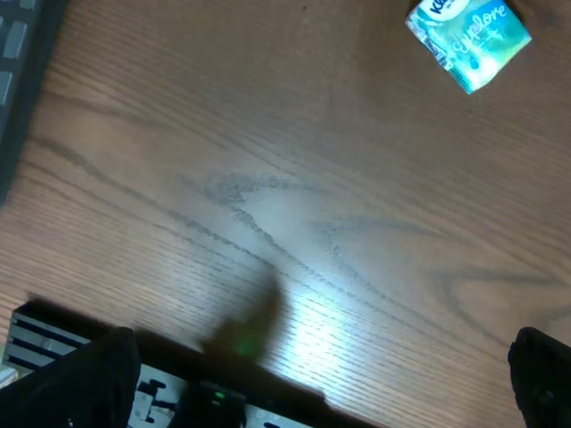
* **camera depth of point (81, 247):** 376mm
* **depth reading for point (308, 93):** 317mm
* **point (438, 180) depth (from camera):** 316mm
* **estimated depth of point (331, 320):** 356mm
